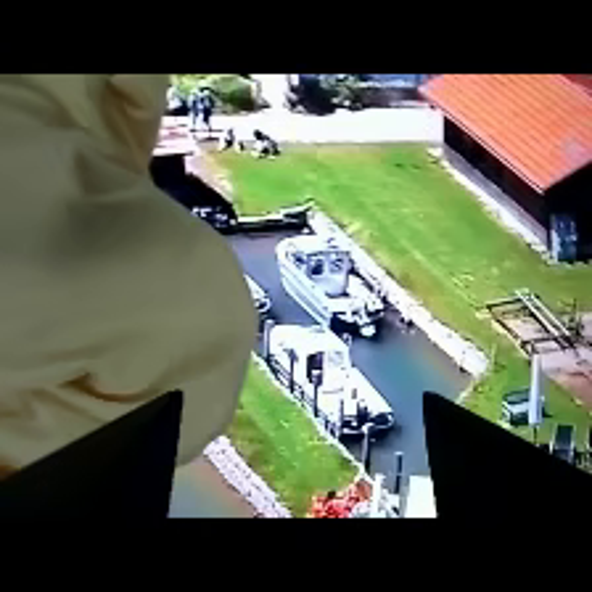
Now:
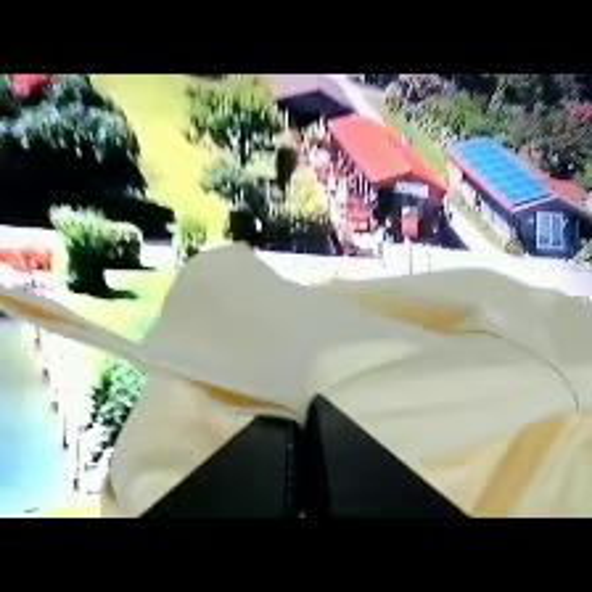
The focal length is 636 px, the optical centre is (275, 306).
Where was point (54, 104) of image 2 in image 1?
out of view
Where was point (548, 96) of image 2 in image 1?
out of view
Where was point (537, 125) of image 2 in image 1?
out of view
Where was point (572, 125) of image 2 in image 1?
out of view
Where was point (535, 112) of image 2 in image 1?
out of view
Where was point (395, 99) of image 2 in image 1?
out of view
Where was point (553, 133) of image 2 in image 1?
out of view
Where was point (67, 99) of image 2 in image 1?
out of view
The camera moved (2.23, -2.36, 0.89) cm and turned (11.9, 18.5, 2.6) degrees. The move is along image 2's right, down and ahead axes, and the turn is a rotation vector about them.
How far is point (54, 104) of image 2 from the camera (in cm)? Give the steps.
Match in image 1: out of view, so can't triangulate
Depth by eye ≈ 34.4 cm
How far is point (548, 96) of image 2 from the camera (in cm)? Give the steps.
Match in image 1: out of view, so can't triangulate
Depth by eye ≈ 49.3 cm
